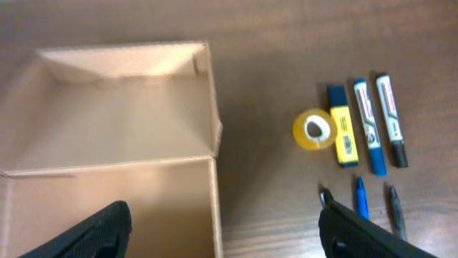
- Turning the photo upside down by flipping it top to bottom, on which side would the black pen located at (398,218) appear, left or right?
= right
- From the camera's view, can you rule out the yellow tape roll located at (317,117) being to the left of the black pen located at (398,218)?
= no
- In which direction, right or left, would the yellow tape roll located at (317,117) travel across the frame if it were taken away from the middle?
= right
